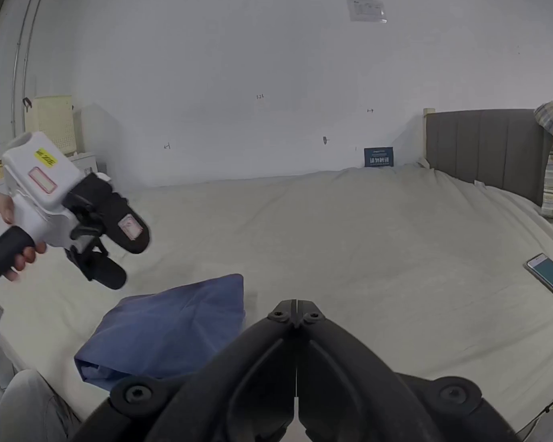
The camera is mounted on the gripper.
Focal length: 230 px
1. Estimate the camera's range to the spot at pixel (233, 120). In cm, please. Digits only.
119.6
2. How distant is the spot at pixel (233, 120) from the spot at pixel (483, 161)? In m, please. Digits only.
1.228
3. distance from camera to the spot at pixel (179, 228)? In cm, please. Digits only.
63.0
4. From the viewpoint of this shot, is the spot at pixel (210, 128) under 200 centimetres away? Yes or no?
Yes
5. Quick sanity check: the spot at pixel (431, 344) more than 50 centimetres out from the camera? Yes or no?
No
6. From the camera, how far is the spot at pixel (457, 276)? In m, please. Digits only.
0.288
